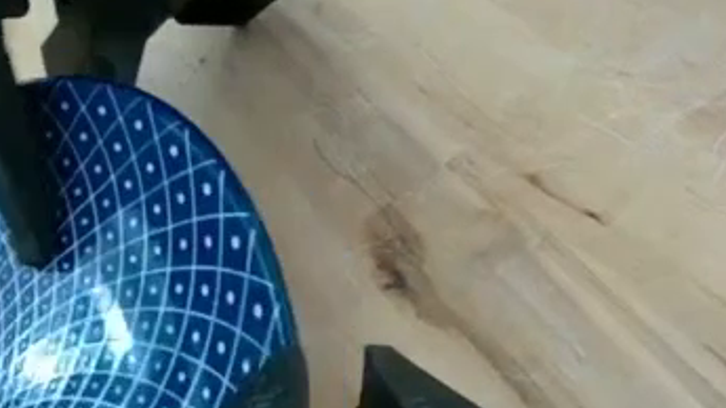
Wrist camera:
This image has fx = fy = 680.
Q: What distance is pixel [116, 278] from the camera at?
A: That's 16.1 cm.
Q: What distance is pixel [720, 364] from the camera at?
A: That's 15.9 cm.
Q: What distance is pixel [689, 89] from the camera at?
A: That's 20.1 cm.
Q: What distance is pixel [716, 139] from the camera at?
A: That's 19.1 cm.
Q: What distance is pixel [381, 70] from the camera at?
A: That's 23.2 cm.
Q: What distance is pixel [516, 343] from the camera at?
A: That's 17.1 cm.
